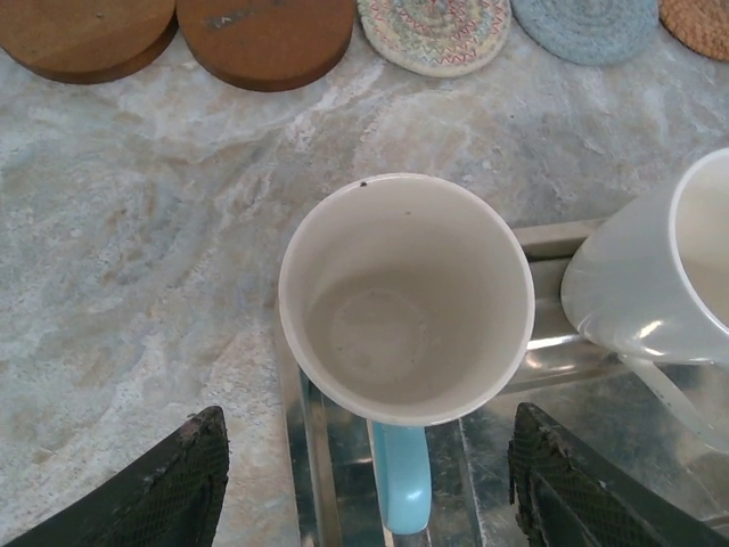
Query: Which side of the frame must the white cup at (649, 268) be shifted toward so it is in line with the gripper?
Result: Left.
Query: In the picture, does the blue-handled cup at (407, 299) sit to the left or to the right of the jaws of the gripper?
Result: Right.
Query: so is the metal tray at (547, 239) more than 0.5 m from the fingertips in a straight line or what?
Result: No.
